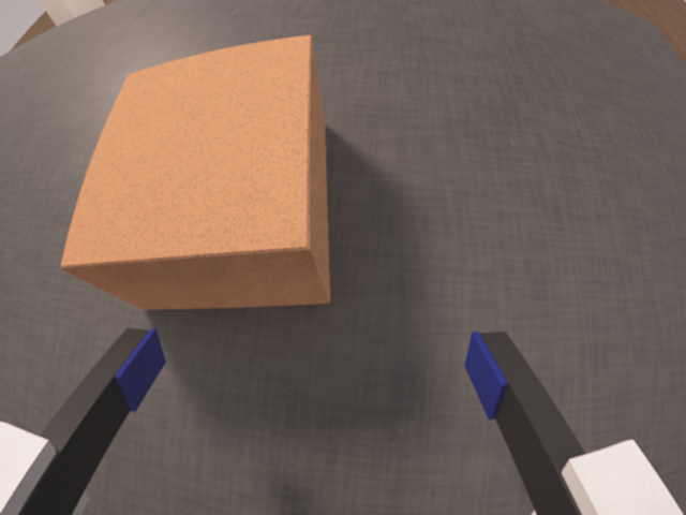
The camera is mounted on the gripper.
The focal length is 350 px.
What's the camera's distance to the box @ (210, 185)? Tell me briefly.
Close to 4.6 inches.

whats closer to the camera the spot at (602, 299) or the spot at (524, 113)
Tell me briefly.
The nearer one is the spot at (602, 299).

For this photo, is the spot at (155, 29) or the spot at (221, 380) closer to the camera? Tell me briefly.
The spot at (221, 380) is nearer the lens.

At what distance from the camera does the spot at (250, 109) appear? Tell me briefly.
Around 5.1 inches.

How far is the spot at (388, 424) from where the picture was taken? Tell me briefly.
The depth is 5.8 inches.

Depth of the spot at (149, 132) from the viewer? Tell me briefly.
Close to 5.2 inches.

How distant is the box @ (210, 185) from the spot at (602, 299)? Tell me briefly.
I'd say 8.0 inches.

